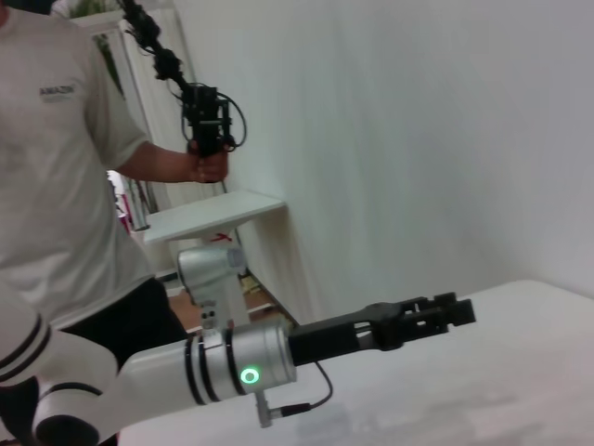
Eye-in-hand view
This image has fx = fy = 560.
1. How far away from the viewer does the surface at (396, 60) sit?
around 107.0 cm
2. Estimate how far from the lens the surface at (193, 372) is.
around 46.4 cm
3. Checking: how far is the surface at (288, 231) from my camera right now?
around 225.1 cm
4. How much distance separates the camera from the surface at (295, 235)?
around 215.2 cm
